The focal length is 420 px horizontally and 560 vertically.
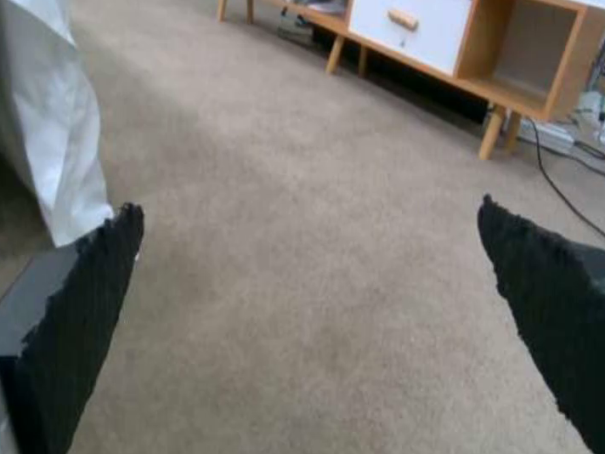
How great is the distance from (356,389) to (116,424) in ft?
0.965

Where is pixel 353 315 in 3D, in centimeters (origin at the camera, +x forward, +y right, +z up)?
(65.2, 7.9, -10.4)

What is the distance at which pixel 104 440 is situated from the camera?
420 mm

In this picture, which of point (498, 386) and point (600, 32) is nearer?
point (498, 386)

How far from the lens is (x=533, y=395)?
61.3 centimetres

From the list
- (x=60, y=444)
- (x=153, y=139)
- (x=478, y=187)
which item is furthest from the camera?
(x=478, y=187)

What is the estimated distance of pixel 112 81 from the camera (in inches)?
46.31

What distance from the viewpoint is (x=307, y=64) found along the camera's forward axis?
1748 mm

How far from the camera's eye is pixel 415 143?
1.298 m

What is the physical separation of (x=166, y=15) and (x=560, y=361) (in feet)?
6.988

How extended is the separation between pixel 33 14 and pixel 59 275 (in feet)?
1.724

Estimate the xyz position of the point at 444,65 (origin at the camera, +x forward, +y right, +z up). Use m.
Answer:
(1.350, 0.458, 0.395)

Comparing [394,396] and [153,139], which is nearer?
[394,396]

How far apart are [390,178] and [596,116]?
1387 mm

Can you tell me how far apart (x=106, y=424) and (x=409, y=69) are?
1.654 m

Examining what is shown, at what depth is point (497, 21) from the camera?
137.0 cm

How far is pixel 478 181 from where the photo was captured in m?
1.184

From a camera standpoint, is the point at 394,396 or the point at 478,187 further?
the point at 478,187

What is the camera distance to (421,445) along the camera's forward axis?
508 millimetres

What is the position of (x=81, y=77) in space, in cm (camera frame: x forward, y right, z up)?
(57.4, -32.1, 16.3)

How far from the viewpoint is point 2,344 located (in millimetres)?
67

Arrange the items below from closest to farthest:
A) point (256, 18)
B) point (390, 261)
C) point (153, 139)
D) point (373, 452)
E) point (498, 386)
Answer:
1. point (373, 452)
2. point (498, 386)
3. point (390, 261)
4. point (153, 139)
5. point (256, 18)

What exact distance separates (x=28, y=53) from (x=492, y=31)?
53.18 inches
